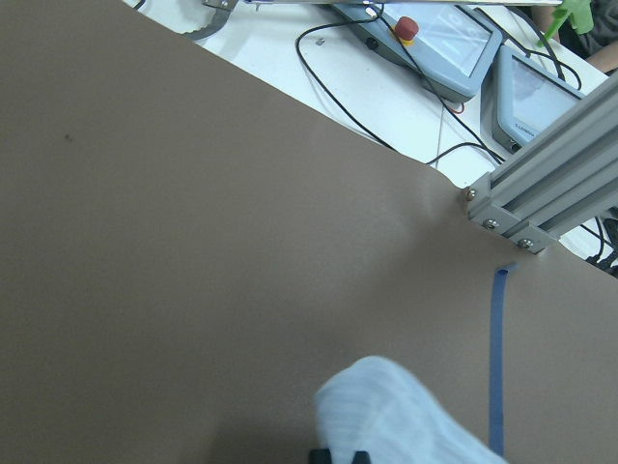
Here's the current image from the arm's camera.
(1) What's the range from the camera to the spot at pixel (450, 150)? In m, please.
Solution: 0.559 m
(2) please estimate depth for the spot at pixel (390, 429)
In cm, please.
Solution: 21.8 cm
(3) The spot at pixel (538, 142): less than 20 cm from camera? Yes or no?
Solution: No
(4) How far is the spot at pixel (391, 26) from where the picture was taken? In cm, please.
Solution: 57.5 cm
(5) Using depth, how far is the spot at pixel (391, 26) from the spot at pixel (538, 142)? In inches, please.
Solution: 14.0 in
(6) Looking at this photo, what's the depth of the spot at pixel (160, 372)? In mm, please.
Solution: 194 mm
